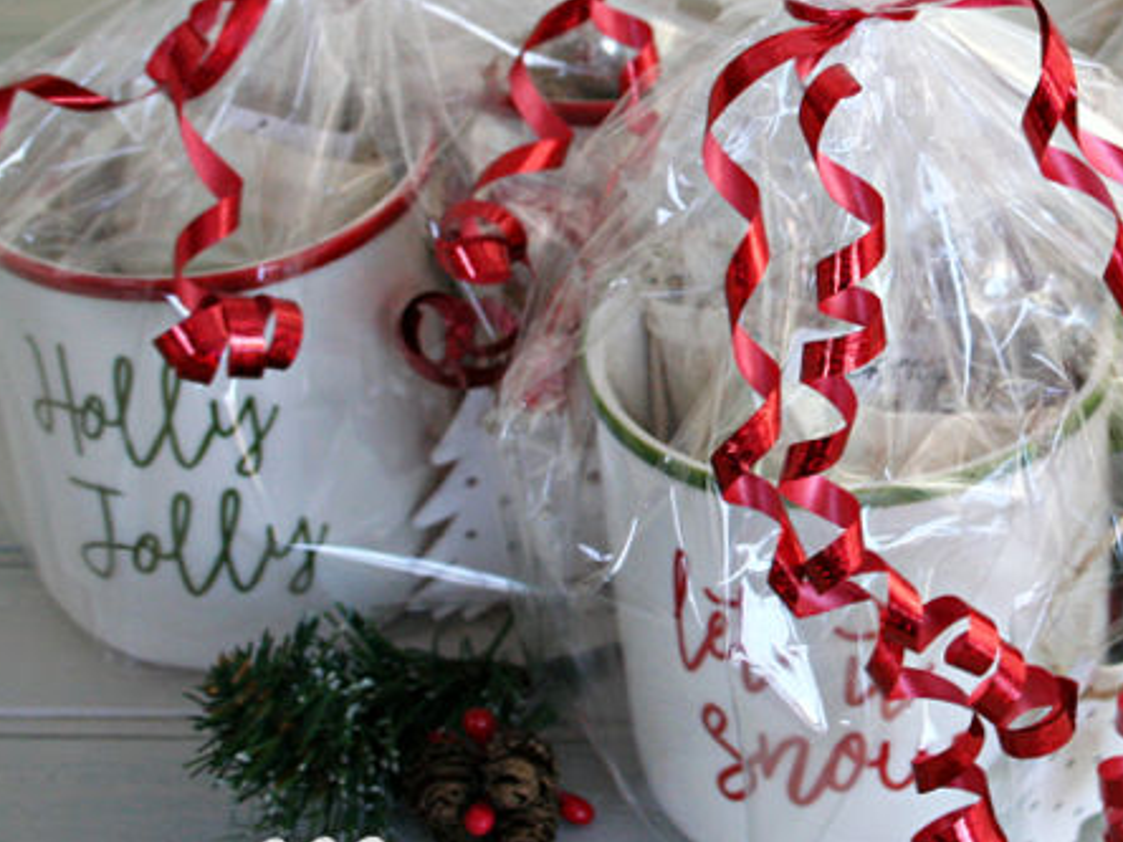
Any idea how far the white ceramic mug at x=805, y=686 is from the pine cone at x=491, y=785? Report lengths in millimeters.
That's roughly 68 millimeters.
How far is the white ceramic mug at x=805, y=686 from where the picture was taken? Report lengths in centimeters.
Looks like 55.3 centimeters.
